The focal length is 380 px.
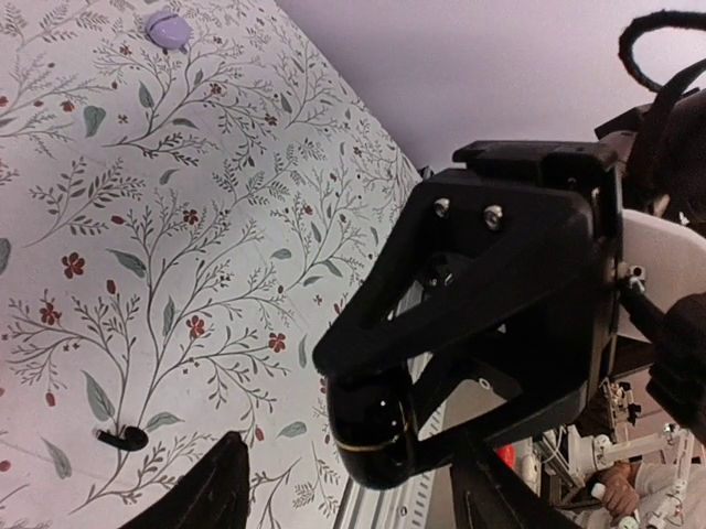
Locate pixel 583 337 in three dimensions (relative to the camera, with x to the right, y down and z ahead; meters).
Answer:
(0.079, 0.026, 0.108)

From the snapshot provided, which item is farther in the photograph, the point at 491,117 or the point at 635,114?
the point at 491,117

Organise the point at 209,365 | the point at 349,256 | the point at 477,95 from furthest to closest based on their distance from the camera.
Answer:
1. the point at 477,95
2. the point at 349,256
3. the point at 209,365

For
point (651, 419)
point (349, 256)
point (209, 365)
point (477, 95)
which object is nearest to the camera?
point (209, 365)

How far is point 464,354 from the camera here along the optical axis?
5.71 inches

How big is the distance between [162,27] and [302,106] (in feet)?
0.698

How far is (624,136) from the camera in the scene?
0.163 meters

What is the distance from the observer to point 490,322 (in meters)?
0.087

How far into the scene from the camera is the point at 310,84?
0.504 metres

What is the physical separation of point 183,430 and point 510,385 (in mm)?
198

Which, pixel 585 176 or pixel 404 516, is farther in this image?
pixel 404 516

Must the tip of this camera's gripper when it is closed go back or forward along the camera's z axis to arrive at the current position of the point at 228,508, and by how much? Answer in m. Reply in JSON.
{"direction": "back", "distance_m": 0.018}

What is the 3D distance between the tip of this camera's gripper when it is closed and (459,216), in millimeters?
75

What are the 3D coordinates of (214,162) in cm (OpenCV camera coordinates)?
(-12.1, -8.7, 31.6)

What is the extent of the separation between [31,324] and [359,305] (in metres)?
0.195

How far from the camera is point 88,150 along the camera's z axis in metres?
0.223

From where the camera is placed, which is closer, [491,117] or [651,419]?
[491,117]

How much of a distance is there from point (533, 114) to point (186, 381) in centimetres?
68.8

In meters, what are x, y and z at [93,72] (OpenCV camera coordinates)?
(-0.217, -0.159, 0.240)

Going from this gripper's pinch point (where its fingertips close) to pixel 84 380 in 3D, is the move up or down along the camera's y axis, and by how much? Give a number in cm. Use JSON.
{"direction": "down", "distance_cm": 1.9}

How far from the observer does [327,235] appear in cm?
40.2

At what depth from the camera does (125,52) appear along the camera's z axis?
0.272m

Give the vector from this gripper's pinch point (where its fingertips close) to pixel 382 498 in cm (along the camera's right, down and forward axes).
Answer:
(3.1, 17.7, 21.8)

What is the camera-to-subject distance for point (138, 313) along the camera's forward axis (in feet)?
0.717

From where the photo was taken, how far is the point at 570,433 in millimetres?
844

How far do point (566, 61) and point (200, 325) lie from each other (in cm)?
68.8

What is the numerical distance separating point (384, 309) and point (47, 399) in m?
0.195
